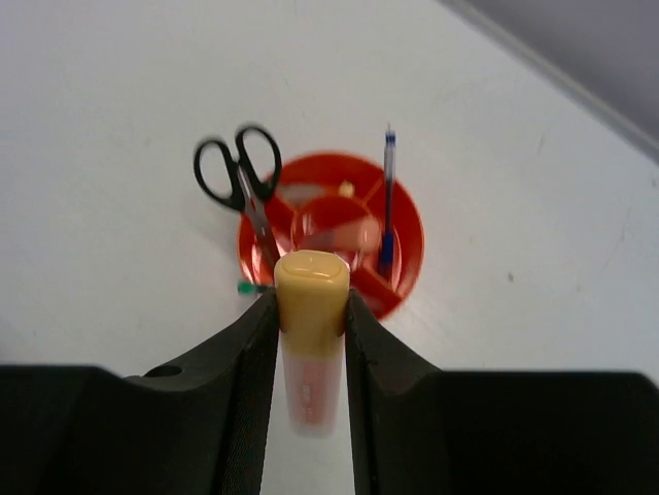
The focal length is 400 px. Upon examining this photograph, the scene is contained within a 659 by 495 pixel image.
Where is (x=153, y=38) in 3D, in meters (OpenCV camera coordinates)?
(-0.198, -0.242, 0.450)

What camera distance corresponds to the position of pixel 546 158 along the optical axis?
0.445 m

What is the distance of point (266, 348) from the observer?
10.8 centimetres

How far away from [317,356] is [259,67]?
0.398 m

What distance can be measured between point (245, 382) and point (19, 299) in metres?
0.419

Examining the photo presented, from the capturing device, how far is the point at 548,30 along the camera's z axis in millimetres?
451

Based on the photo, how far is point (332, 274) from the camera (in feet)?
0.410

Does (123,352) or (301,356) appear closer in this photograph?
(301,356)

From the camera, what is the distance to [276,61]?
452mm

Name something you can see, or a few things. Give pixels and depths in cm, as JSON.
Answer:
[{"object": "scissors", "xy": [239, 170], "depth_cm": 30.3}, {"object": "marker", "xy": [310, 278], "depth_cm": 12.4}, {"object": "organiser", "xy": [410, 239], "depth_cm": 33.1}, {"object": "blue pen", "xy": [388, 196], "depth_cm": 32.9}]

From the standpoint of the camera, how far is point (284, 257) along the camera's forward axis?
131 mm

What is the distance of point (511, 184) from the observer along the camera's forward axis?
1.435 feet

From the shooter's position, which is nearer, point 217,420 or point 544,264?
point 217,420

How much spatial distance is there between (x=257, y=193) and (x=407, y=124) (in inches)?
8.46

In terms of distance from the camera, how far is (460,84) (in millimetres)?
457

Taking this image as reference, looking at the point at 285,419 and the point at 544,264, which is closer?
the point at 285,419

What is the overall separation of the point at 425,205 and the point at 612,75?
25.8cm

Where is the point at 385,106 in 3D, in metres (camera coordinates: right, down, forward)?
(0.062, -0.163, 0.447)
